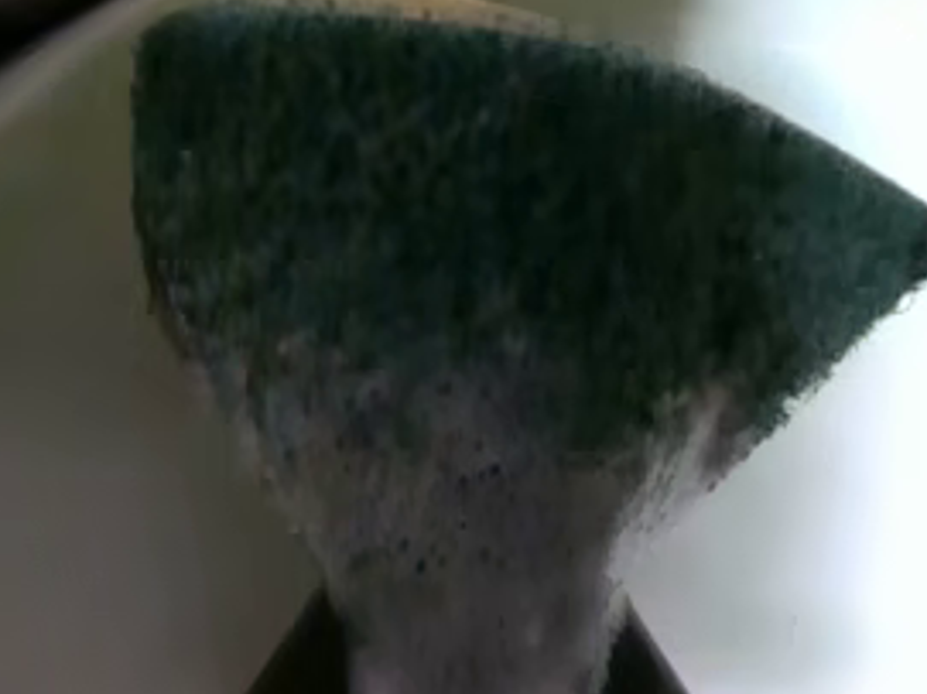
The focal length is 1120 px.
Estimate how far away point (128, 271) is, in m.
0.109
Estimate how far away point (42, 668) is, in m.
0.107
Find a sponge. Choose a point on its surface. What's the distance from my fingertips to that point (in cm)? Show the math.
Where the fingertips would meet: pixel (458, 613), depth ≈ 9.5 cm
Sponge: pixel (514, 264), depth ≈ 7.2 cm
Forward = object depth − fingertip depth = 7.2 − 9.5 = -2.3 cm
Right of the fingertips ≈ 0.4 cm
Down from the fingertips ≈ -3.1 cm
Straight-line distance = √(forward² + right² + down²) = √((-2.3)² + 0.4² + (-3.1)²) = 3.9 cm
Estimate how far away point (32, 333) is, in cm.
10.7
